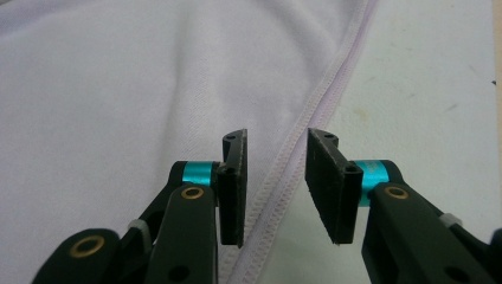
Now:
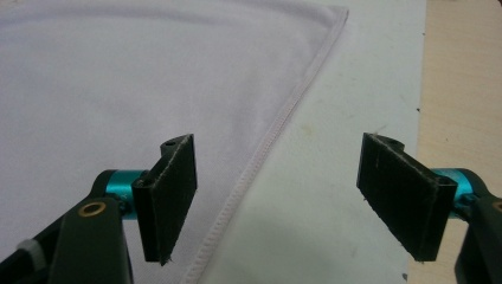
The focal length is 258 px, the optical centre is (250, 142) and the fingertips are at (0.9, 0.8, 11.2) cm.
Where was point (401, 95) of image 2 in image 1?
[471, 65]
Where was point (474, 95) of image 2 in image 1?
out of view
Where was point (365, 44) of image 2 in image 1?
[418, 5]
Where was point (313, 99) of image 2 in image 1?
[363, 77]
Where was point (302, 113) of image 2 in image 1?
[352, 93]
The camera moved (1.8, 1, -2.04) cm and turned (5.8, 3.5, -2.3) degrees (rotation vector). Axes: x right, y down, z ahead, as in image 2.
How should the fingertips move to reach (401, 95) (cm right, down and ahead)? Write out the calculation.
Match in image 1: (471, 65)
Lens distortion: small
Corrected for the turn = (471, 65) rotated by (-5.8, -3.5, 2.3) degrees = (443, 104)
Disparity in x = 443 - 401 = 42 px
Pixels from centre = 443 - 250 = 193 px
Depth = (focal length · move right - pixels from centre · move ahead) / disparity = (258 · 1.8 - 193 · (-2.04)) / 42 = (464.4 - (-393.72)) / 42 = 858.12 / 42 = 20.4 cm
Right of the camera ≈ 12.1 cm
Down from the camera ≈ -3.8 cm
Offset = (right, down, depth) - fingertips = (12.1, -3.8, 20.4) - (0.9, 0.8, 11.2) = (11.2, -4.6, 9.2) cm
Would closing now pinch that exact spot? no
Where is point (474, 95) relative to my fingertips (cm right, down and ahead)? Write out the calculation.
Match in image 1: out of view, so can't triangulate
Depth by eye ≈ 22.5 cm
Right of the camera ≈ 19.8 cm
Down from the camera ≈ -4.2 cm
Offset = (right, down, depth) - fingertips = (19.8, -4.2, 22.5) - (0.9, 0.8, 11.2) = (18.9, -5.0, 11.3) cm
Would closing now pinch that exact spot? no
